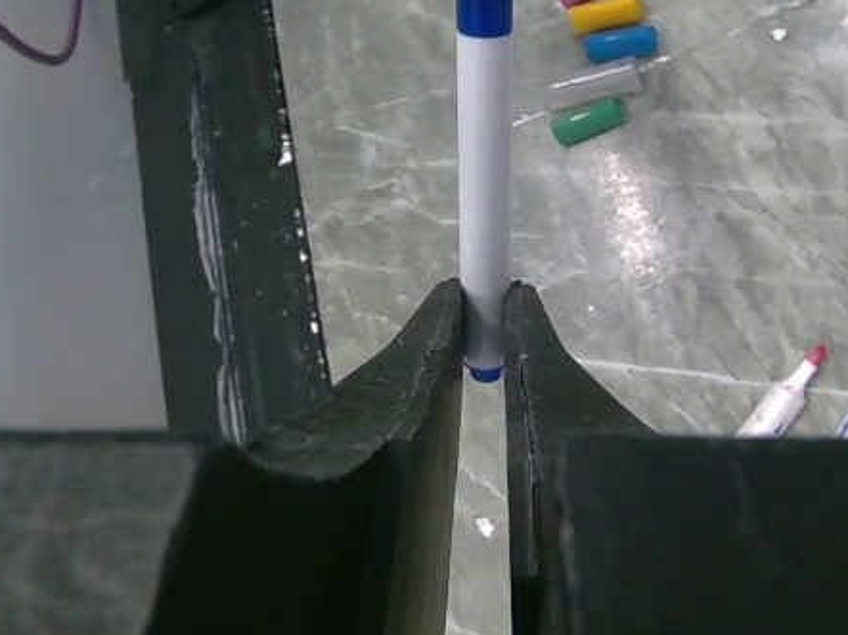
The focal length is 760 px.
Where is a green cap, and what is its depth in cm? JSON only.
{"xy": [588, 121], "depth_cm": 32.7}
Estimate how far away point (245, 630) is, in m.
0.043
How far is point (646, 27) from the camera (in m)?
0.321
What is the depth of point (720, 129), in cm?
30.8
